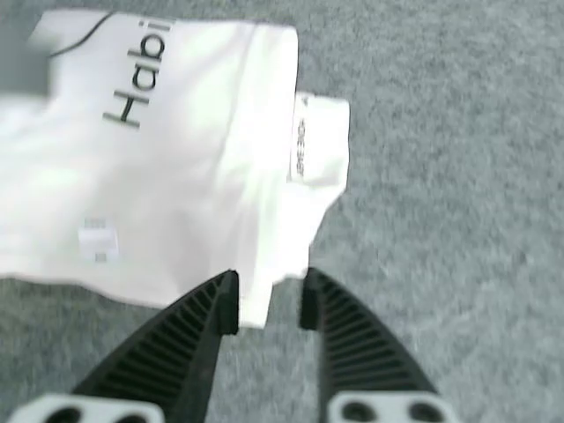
Q: So which is further, the spot at x=164, y=401 or the spot at x=548, y=227?
A: spot at x=548, y=227
Q: Which is at less depth: the spot at x=193, y=407 or the spot at x=505, y=174?
A: spot at x=193, y=407
Q: How far is it from the spot at x=123, y=355 over to the spot at x=505, y=174 in inches? Digits only.
A: 8.0
Q: More than 20 in between the camera and the spot at x=352, y=231?
A: No.
Q: Camera-to-spot at x=450, y=366 range in inches? Digits only.
A: 7.5
